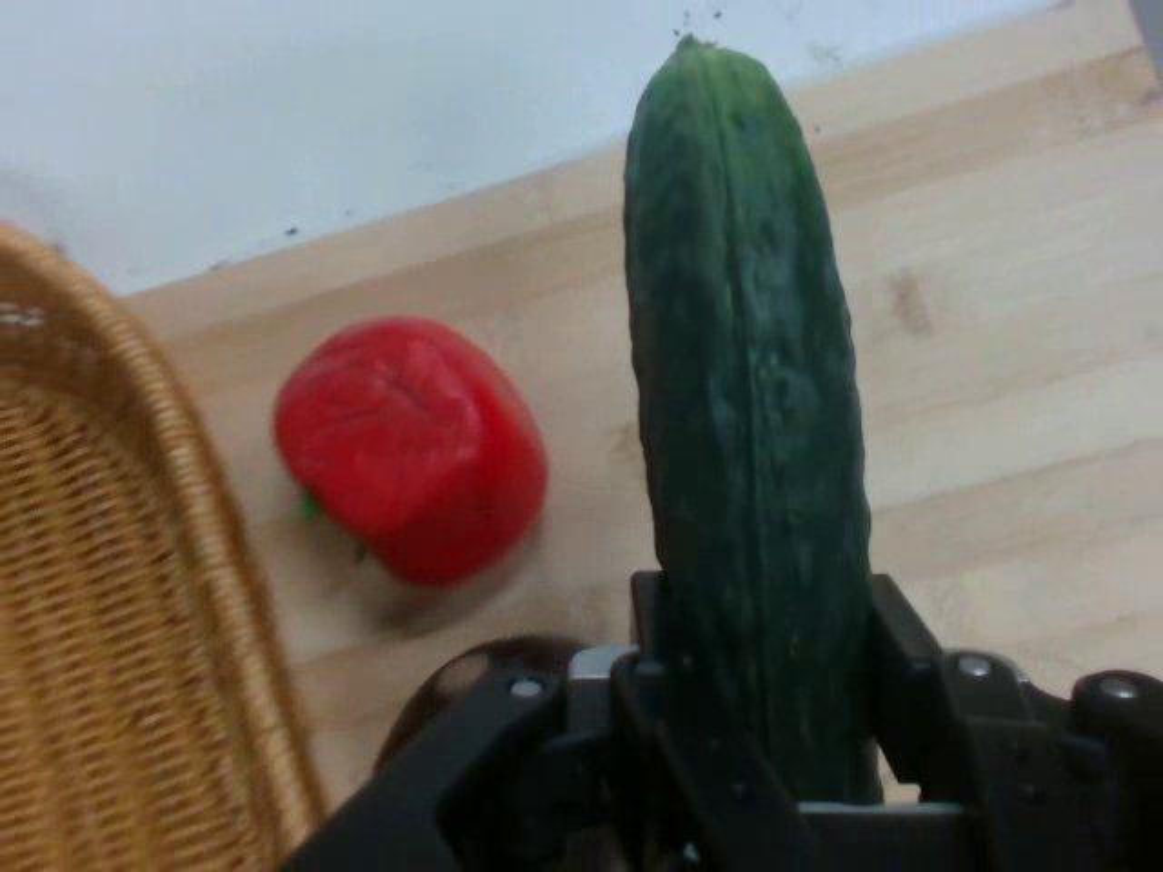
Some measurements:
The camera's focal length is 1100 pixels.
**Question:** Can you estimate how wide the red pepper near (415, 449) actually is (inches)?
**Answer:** 3.2 inches

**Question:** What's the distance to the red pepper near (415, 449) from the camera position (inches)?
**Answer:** 11.9 inches

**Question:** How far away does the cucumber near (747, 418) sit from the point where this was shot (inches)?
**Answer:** 5.9 inches

